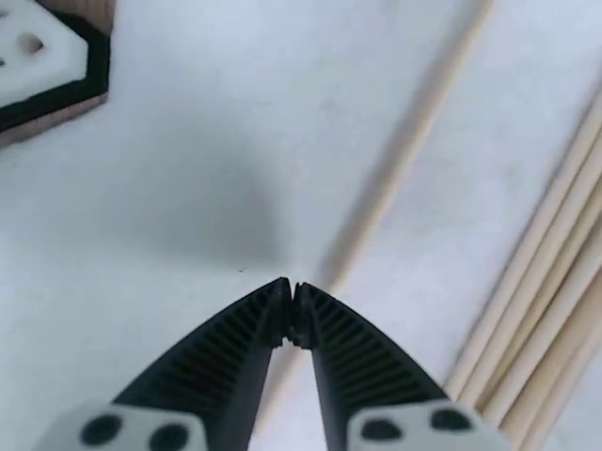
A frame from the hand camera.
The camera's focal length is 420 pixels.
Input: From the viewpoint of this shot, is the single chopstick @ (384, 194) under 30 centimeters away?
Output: Yes
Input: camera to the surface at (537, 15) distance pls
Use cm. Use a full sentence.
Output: From where the picture was taken, the surface at (537, 15) is about 13.6 centimeters away.
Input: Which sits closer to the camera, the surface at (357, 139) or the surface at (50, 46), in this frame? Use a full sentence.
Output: Of the surface at (357, 139) and the surface at (50, 46), the lower depth value goes to the surface at (50, 46).
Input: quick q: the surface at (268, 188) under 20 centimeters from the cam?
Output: Yes
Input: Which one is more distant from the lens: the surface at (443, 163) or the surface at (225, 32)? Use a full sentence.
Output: Looking at the surface at (443, 163) and the surface at (225, 32), the one further back is the surface at (443, 163).
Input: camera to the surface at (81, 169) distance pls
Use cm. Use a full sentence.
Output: From the lens, the surface at (81, 169) is about 12.2 centimeters away.
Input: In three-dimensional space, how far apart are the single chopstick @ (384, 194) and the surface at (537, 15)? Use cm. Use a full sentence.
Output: The distance separating the single chopstick @ (384, 194) and the surface at (537, 15) is roughly 7.5 centimeters.
